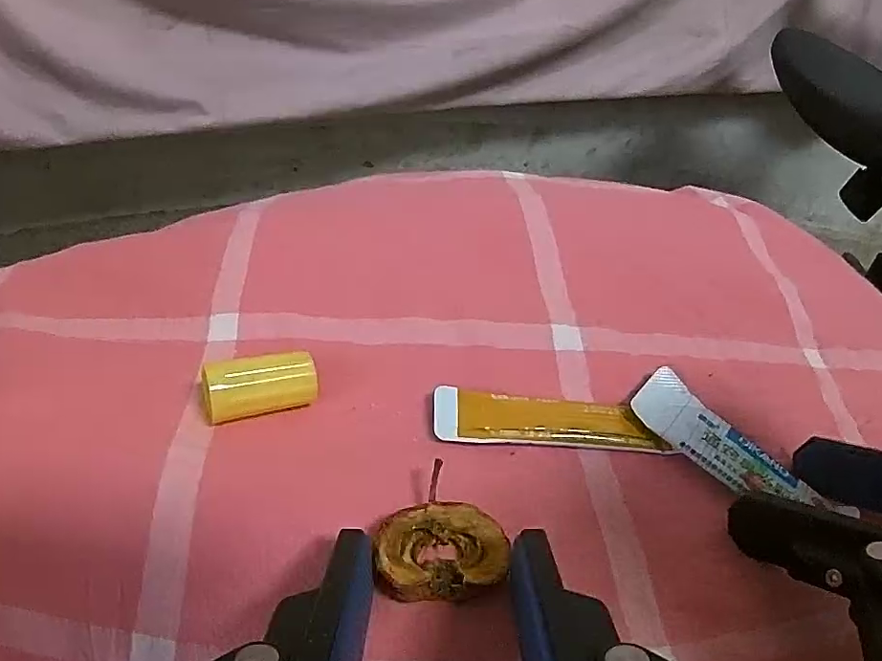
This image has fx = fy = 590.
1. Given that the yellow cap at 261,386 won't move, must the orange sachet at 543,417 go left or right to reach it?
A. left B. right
A.
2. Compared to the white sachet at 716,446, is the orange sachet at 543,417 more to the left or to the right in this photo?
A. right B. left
B.
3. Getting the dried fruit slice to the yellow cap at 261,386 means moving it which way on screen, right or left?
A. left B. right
A.
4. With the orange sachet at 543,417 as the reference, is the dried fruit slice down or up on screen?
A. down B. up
A.
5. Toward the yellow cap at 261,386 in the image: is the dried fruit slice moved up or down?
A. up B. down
A.
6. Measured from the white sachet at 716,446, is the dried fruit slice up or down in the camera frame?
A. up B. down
B.
